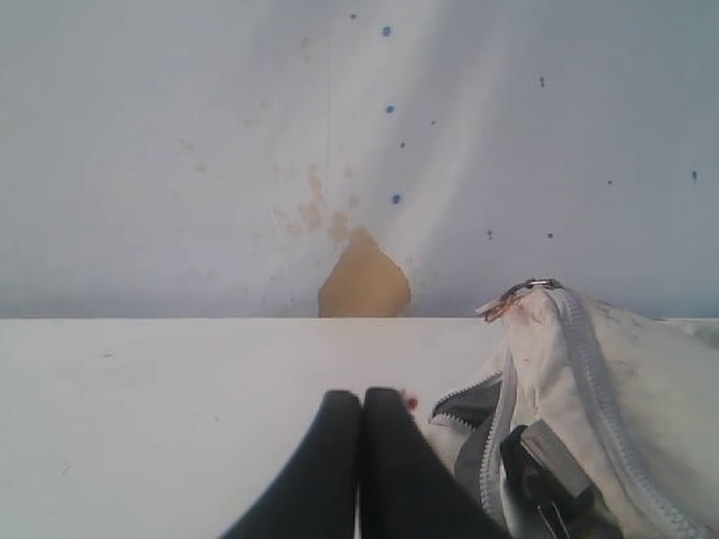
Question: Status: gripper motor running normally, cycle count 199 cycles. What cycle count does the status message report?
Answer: The status message reports a cycle count of 199 cycles.

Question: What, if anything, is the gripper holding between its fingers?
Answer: Nothing visible.

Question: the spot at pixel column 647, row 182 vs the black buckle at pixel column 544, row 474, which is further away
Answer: spot at pixel column 647, row 182

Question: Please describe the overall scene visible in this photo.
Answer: A pale fabric item with zips and a dark clip-like part rests on the right side of a white surface. Behind it stands a pale, greyish backdrop marked with blue spots and tan blotches. Dark, blurred gripper fingers appear at the bottom centre of the view.

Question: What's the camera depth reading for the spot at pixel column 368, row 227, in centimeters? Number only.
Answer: 78.3

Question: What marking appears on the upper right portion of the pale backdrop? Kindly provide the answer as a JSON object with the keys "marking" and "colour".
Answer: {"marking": "scattered spots", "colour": "blue"}

